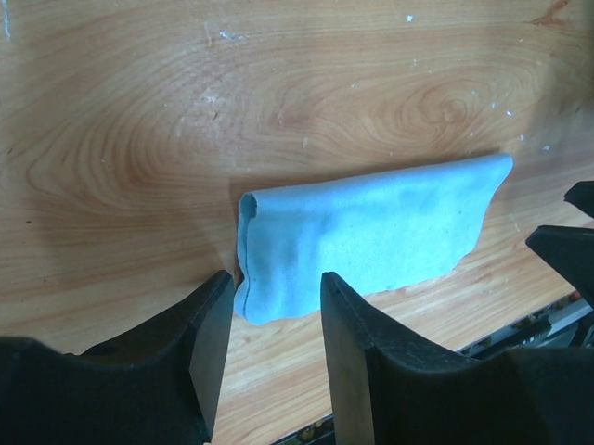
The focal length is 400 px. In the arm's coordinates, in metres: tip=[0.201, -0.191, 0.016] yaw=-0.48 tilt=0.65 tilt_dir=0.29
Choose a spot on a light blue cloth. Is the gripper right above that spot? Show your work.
Light blue cloth: pixel (384, 227)
Spot straight below the gripper: (267, 266)
Error right in the image ≈ 0.058 m
Error up in the image ≈ 0.005 m
Image right, in the arm's axes = (cos(yaw), sin(yaw)) = (cos(-0.48), sin(-0.48)) = (0.887, -0.462)
Image up, in the arm's axes = (-sin(yaw), cos(yaw)) = (0.462, 0.887)
Move = error right × image right + error up × image up = 0.058 × (0.887, -0.462) + 0.005 × (0.462, 0.887) = (0.054, -0.022) m
New position = tip + move = (0.201, -0.191) + (0.054, -0.022) = (0.255, -0.213) m
Distance to move = √(0.054² + (-0.022)²) = 0.058 m
Lined up (within 0.02 m)? 0.058 ≥ 0.02, so no
